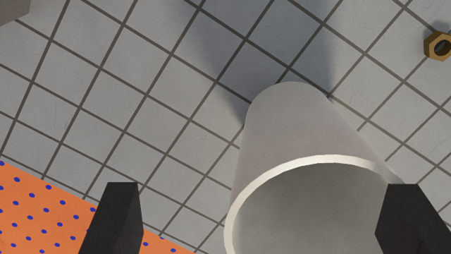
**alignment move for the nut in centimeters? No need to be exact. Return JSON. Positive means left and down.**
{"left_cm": -9, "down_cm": -3}

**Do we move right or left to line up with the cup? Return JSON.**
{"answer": "right"}

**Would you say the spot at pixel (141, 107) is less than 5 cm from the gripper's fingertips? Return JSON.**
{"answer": false}

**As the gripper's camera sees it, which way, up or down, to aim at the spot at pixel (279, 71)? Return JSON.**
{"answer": "up"}

